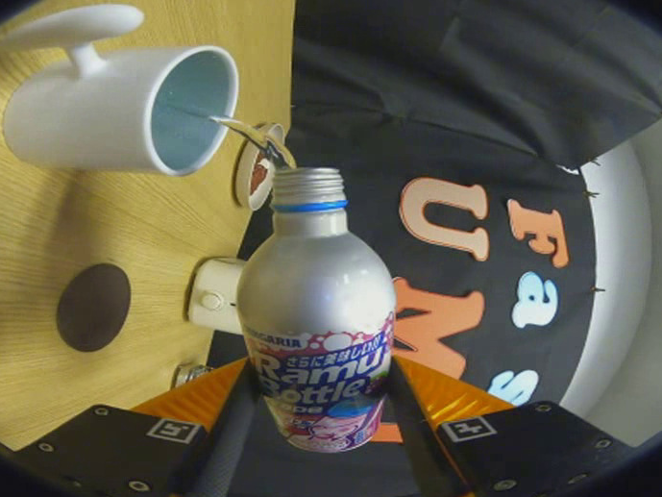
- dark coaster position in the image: <94, 307>
